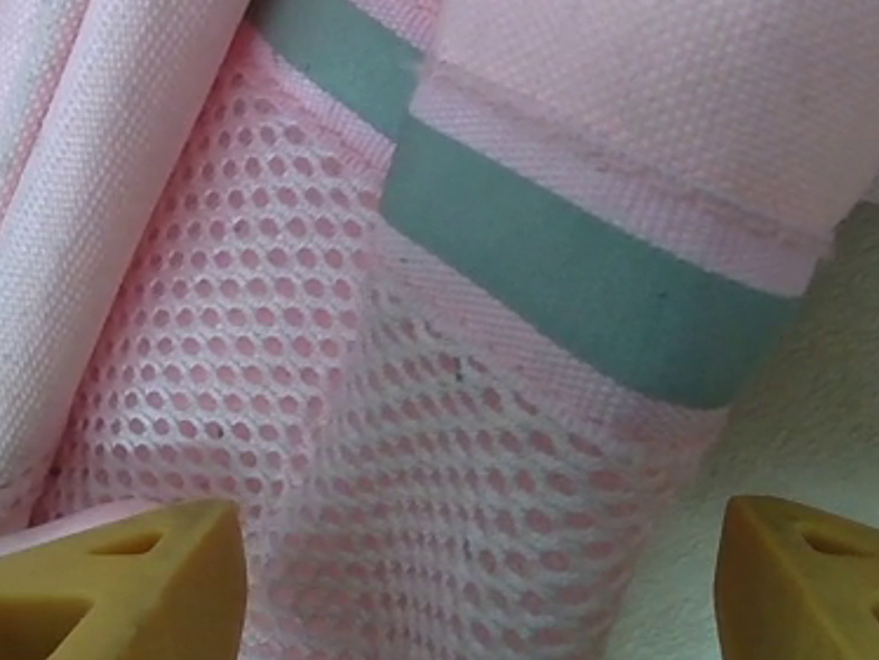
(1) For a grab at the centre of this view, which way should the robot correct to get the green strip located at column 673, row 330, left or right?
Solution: Right.
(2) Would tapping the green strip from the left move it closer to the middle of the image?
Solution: No.
